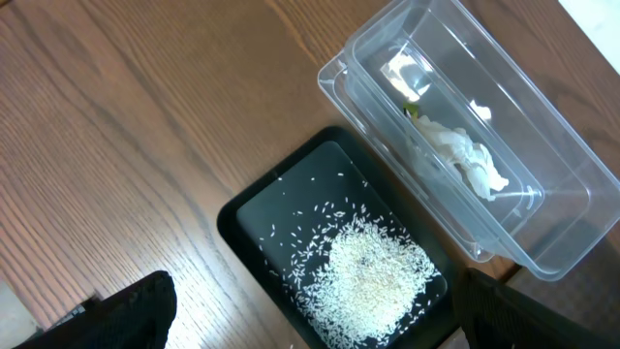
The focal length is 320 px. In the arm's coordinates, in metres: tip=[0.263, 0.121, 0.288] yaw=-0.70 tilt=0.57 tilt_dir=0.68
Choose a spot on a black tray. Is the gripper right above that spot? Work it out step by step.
Black tray: pixel (330, 173)
Going straight down, the gripper lands at: (282, 227)
Error right in the image ≈ 0.061 m
Error up in the image ≈ 0.069 m
Image right, in the arm's axes = (cos(yaw), sin(yaw)) = (cos(-0.70), sin(-0.70)) = (0.765, -0.644)
Image up, in the arm's axes = (-sin(yaw), cos(yaw)) = (0.644, 0.765)
Move = error right × image right + error up × image up = 0.061 × (0.765, -0.644) + 0.069 × (0.644, 0.765) = (0.091, 0.014) m
New position = tip + move = (0.263, 0.121) + (0.091, 0.014) = (0.354, 0.135) m
Distance to move = √(0.091² + 0.014²) = 0.092 m
Lined up (within 0.02 m)? 0.092 ≥ 0.02, so no
